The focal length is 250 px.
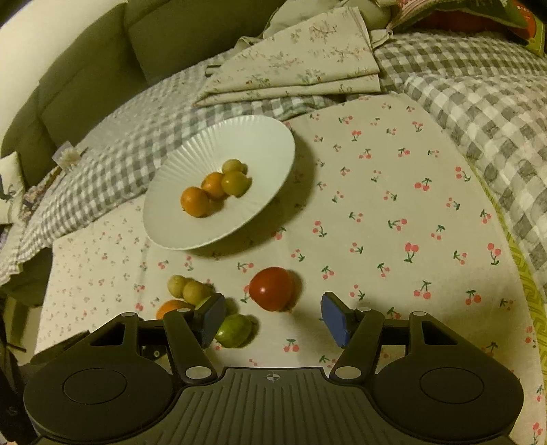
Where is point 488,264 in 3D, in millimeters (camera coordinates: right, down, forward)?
(171, 22, 150)

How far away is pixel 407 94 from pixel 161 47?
76.9 cm

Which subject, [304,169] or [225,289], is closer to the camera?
[225,289]

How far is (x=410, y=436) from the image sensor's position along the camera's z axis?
33 mm

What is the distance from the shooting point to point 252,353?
205mm

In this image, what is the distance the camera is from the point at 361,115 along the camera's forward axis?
28.0 cm

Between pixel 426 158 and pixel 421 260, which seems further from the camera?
pixel 426 158

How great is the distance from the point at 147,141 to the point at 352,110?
0.341 m

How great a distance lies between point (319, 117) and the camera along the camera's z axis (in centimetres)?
30.2

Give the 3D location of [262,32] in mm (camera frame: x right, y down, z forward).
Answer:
(-35, -591, 566)

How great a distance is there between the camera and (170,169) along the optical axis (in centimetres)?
34.3

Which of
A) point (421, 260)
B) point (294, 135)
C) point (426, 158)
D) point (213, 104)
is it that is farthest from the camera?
point (213, 104)

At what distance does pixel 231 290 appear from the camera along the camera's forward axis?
24.6cm

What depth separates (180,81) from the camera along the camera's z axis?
1.893 ft

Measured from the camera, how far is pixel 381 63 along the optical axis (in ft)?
0.960

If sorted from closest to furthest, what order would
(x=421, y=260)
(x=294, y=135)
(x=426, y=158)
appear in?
(x=421, y=260)
(x=426, y=158)
(x=294, y=135)

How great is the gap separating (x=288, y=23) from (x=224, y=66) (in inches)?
6.95

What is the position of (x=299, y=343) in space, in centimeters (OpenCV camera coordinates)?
(2.1, 8.7, 19.6)

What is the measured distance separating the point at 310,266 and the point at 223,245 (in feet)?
0.341

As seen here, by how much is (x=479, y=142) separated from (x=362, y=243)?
0.162 m

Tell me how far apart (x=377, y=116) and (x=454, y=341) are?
282mm

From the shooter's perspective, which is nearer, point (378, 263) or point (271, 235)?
point (378, 263)

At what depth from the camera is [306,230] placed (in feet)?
0.817
